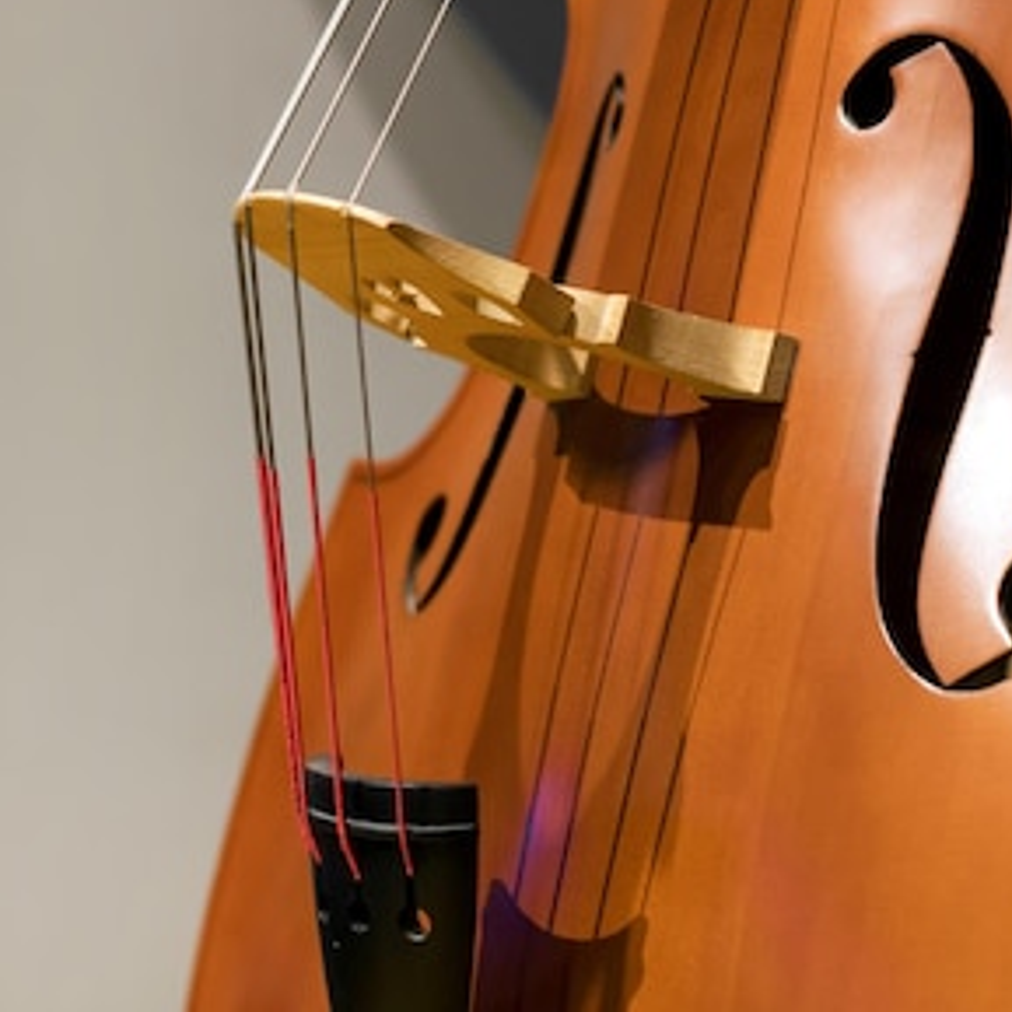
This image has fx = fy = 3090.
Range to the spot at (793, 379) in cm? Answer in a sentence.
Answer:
The photo places the spot at (793, 379) at a depth of 92.5 cm.
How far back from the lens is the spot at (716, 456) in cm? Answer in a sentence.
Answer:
From the viewpoint of this photo, the spot at (716, 456) is 93.4 cm away.
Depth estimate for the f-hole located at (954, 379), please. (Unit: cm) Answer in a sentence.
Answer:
From the viewpoint of this photo, the f-hole located at (954, 379) is 89.9 cm away.
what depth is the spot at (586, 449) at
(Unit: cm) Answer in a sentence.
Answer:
The distance from the camera to the spot at (586, 449) is 98.9 cm.
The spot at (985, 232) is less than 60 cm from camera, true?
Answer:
No
